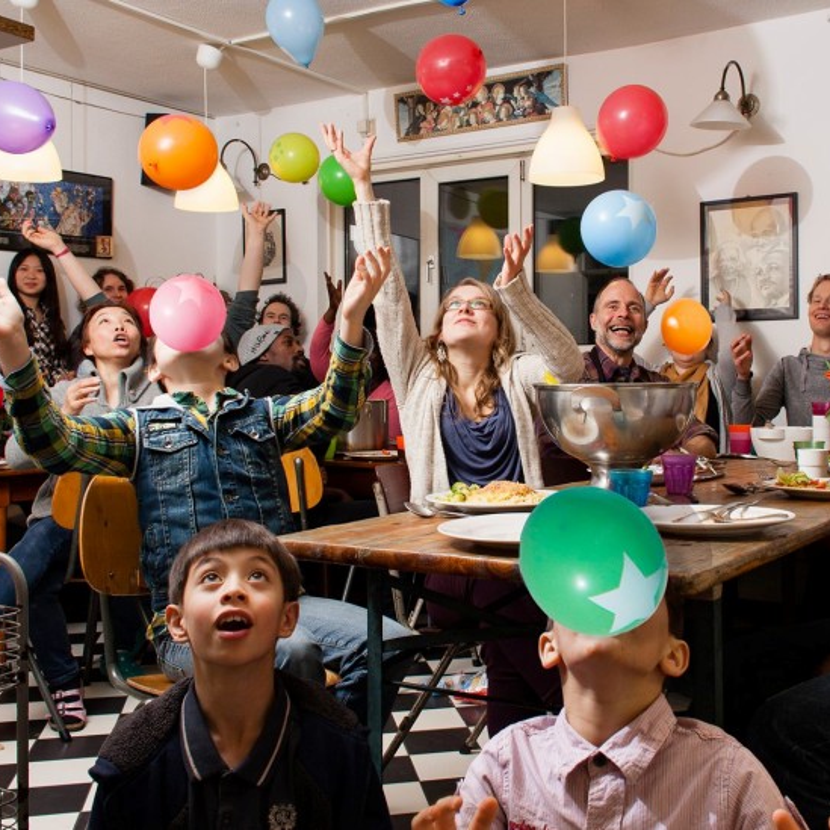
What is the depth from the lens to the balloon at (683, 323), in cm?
417.6
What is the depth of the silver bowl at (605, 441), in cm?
175.9
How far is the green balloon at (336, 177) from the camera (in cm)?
585.7
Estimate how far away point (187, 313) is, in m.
2.24
